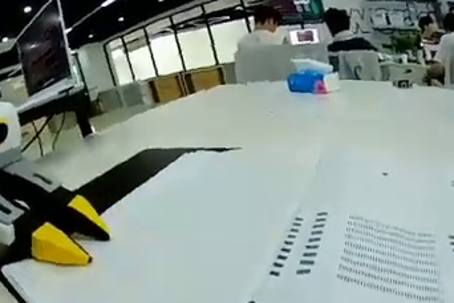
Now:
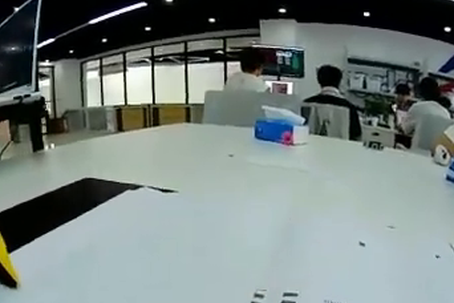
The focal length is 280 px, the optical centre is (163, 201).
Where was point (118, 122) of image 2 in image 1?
[154, 95]
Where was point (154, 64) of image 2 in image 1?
[177, 32]
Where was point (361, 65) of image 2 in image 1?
[381, 1]
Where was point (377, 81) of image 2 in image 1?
[399, 16]
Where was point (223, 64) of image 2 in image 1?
[245, 20]
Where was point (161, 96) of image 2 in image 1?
[190, 62]
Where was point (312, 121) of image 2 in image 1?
[343, 68]
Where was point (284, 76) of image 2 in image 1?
[307, 23]
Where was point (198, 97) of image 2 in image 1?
[227, 57]
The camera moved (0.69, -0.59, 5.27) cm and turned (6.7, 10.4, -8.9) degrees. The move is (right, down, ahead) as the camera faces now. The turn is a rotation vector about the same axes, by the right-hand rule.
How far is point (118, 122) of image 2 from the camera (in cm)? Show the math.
In image 1: (154, 95)
Lens distortion: too large to triangulate
Depth: about 567.7 cm
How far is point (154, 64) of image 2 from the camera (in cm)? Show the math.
In image 1: (177, 32)
Lens distortion: too large to triangulate
Depth: about 536.2 cm
